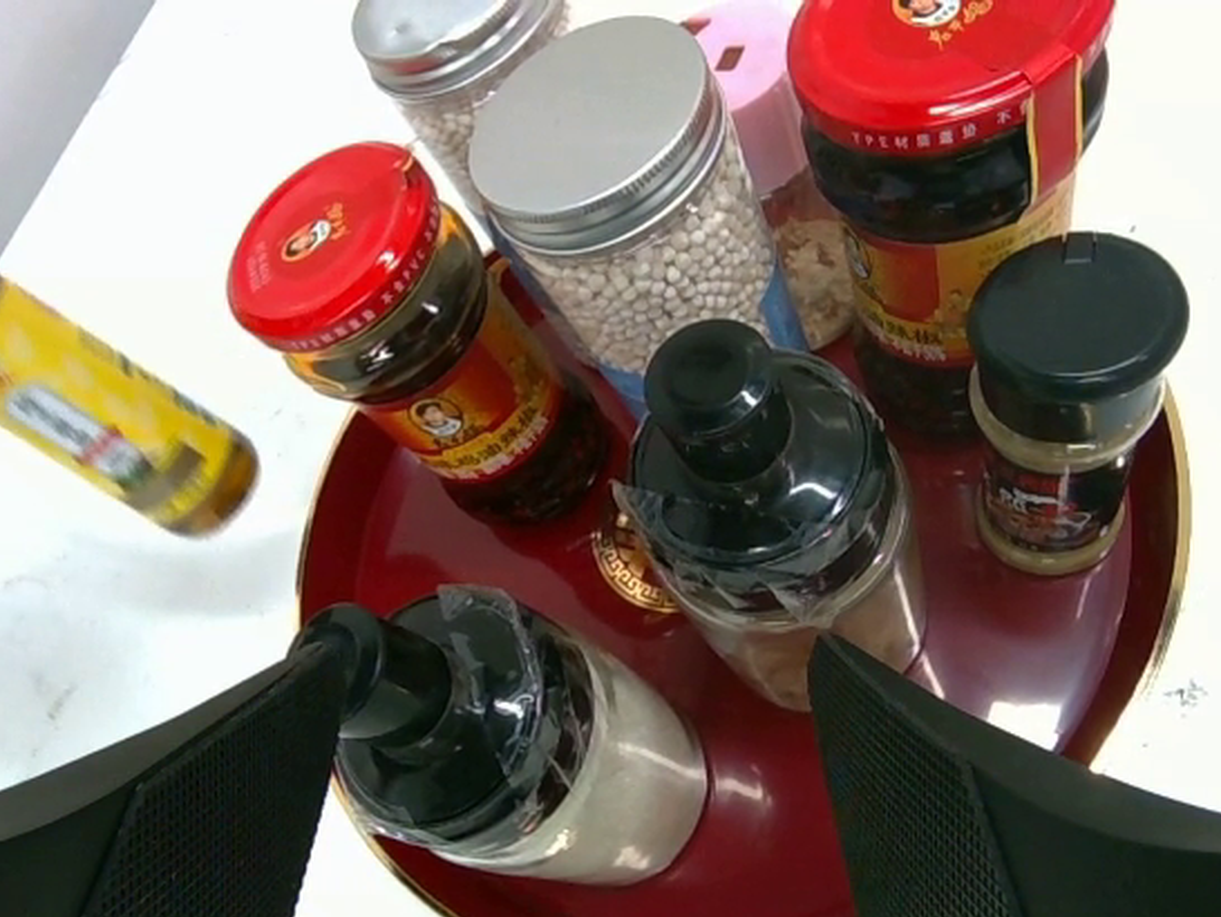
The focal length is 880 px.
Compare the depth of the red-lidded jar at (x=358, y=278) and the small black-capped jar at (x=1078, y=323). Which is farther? Checking the red-lidded jar at (x=358, y=278) against the small black-capped jar at (x=1078, y=323), the farther from the camera turns out to be the red-lidded jar.
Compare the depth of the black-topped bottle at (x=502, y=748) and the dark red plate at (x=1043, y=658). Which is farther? Checking the black-topped bottle at (x=502, y=748) against the dark red plate at (x=1043, y=658), the farther from the camera turns out to be the dark red plate.
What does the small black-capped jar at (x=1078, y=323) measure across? From the image, the width of the small black-capped jar at (x=1078, y=323) is estimated at 4.0 cm.
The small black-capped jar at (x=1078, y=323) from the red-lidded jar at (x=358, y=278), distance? The distance separating the small black-capped jar at (x=1078, y=323) and the red-lidded jar at (x=358, y=278) is roughly 16.6 cm.
